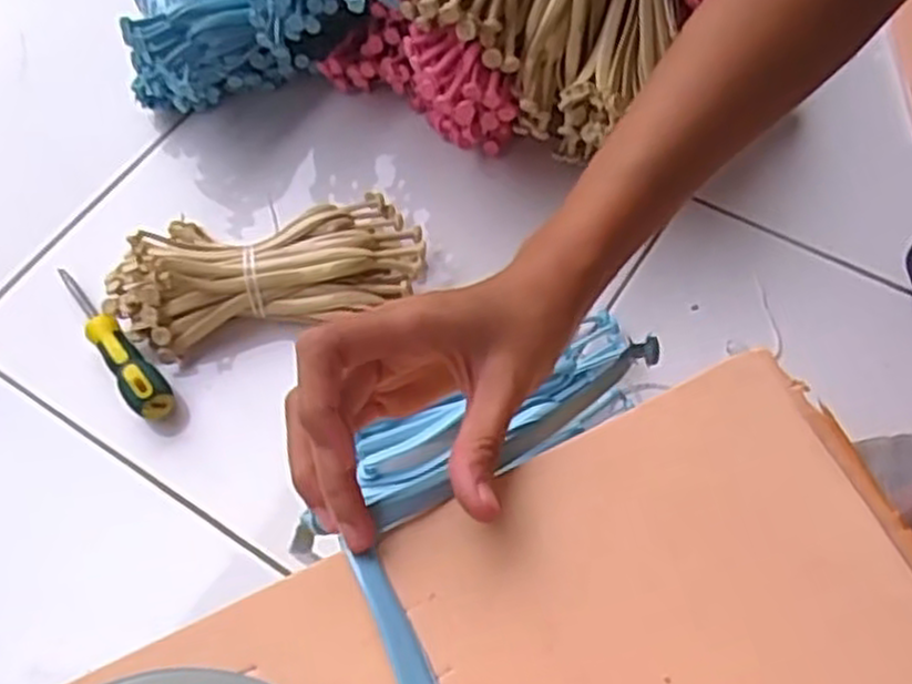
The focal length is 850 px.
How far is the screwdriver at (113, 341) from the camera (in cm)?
61.4
